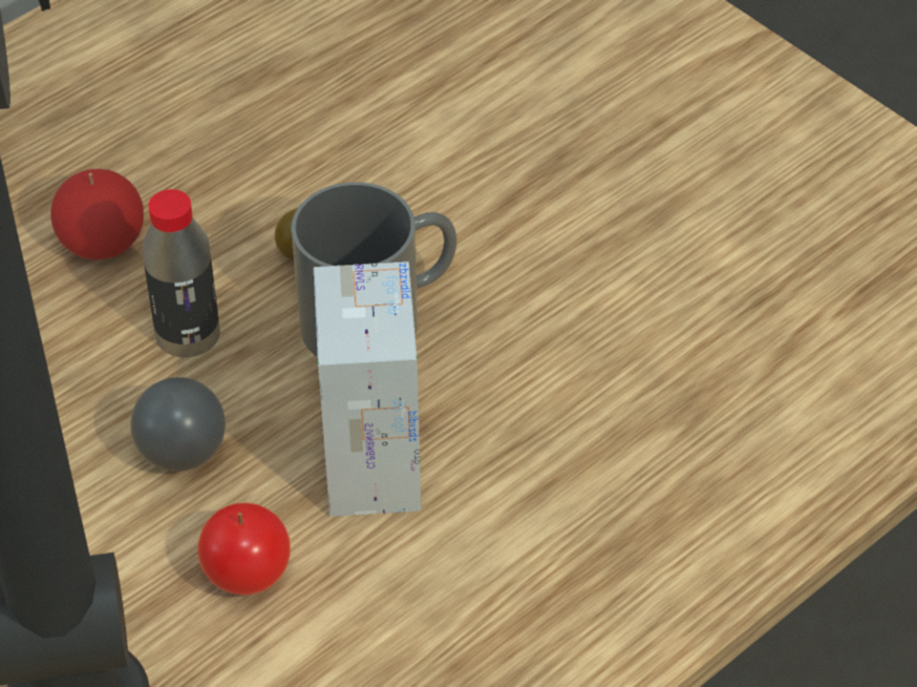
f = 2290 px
depth at the ball seen at (178, 424) (meters)	1.6
d(the ball seen at (178, 424), the bottle seen at (180, 277)) (meters)	0.1
the spot at (242, 510) distance from viewpoint (meters)	1.5
measured depth of the bottle seen at (180, 277) (meters)	1.6
